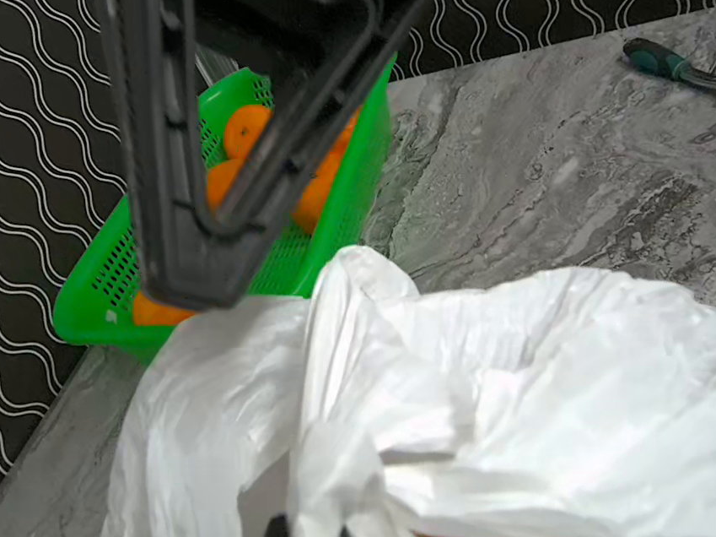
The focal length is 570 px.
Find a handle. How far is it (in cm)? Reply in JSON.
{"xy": [653, 57], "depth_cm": 52.1}
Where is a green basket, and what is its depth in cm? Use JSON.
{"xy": [102, 286], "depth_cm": 53.3}
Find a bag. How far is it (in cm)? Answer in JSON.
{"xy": [659, 444], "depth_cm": 10.1}
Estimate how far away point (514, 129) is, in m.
0.56
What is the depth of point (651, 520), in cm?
9.4
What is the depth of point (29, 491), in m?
0.50
